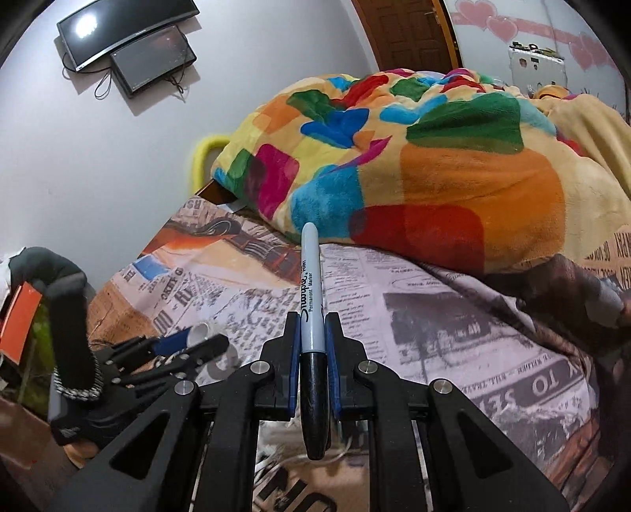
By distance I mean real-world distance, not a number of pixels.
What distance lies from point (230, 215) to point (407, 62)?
2.430 metres

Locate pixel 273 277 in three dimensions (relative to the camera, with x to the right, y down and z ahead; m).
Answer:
(-0.040, 0.020, 0.285)

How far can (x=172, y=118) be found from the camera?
92.5 cm

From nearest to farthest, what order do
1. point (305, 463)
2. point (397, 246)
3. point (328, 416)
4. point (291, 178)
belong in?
1. point (328, 416)
2. point (305, 463)
3. point (397, 246)
4. point (291, 178)

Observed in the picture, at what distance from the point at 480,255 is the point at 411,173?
11.5 centimetres

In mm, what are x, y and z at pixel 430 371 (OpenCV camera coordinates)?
(94, 84, 154)

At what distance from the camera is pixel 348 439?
5.60 inches

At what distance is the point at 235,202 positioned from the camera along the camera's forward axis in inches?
27.79

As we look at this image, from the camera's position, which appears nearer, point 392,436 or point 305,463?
point 392,436

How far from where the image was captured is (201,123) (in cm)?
104.6

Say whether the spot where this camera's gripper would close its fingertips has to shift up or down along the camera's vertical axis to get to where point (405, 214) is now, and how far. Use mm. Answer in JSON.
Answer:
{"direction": "up", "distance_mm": 88}

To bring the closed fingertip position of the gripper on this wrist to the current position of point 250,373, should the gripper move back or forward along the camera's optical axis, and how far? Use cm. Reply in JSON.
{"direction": "back", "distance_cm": 5.4}

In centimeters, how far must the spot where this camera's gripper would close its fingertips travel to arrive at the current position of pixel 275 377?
5.3

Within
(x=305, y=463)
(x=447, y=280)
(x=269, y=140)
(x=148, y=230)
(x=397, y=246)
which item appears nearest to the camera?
(x=305, y=463)

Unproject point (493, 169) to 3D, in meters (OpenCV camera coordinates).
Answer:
(0.192, -0.094, 0.183)

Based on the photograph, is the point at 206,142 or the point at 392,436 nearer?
the point at 392,436

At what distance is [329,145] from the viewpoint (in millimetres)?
443

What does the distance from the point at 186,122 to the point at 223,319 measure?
1.176 m

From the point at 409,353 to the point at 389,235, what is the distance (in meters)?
0.148

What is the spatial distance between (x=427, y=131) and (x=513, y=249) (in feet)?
0.536

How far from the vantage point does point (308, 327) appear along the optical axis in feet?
0.363

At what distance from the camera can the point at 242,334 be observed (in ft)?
0.810

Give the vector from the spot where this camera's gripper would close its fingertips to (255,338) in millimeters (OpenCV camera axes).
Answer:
(-54, 43, 107)

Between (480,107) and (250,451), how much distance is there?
0.368 metres

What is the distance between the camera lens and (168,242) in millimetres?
493

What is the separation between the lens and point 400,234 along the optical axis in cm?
26.4

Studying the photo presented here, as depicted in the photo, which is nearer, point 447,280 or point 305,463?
point 305,463
